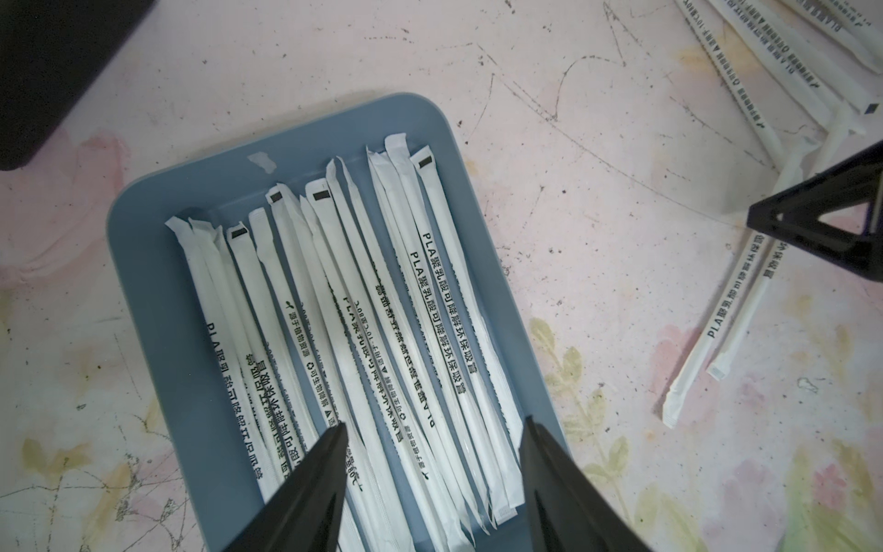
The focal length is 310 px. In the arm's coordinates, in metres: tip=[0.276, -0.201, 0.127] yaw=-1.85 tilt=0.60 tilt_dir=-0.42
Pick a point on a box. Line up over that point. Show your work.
Box: pixel (143, 286)
Where the gripper would land: (421, 377)
Error right in the picture ≈ -0.148 m
Error up in the picture ≈ 0.051 m
Picture right, in the arm's axes = (cos(yaw), sin(yaw)) = (cos(-1.85), sin(-1.85)) = (-0.276, -0.961)
Picture up, in the arm's axes = (-sin(yaw), cos(yaw)) = (0.961, -0.276)
Move = error right * picture right + error up * picture up = -0.148 * (-0.276, -0.961) + 0.051 * (0.961, -0.276) = (0.090, 0.128) m
Goal = tip + move = (0.276, -0.201) + (0.090, 0.128) = (0.366, -0.073) m
Distance to move = sqrt(0.090^2 + 0.128^2) = 0.156 m
Lined up before moving (within 0.02 m)? 0.156 >= 0.02, so no
